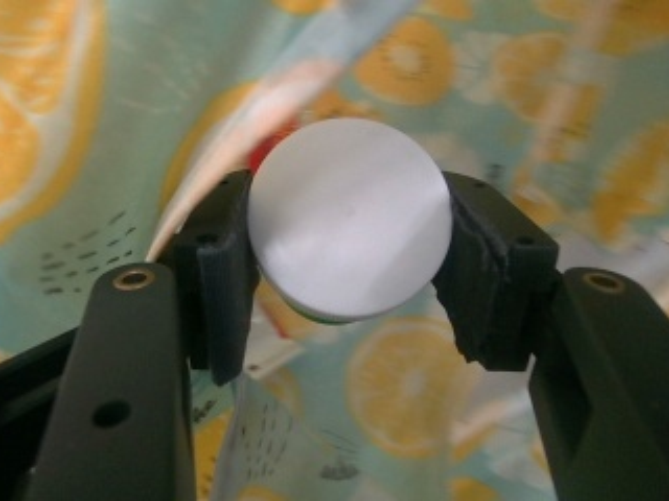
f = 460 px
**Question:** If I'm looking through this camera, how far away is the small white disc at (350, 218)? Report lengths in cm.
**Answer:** 9.3 cm.

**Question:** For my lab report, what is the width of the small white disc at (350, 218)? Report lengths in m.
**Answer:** 0.044 m.

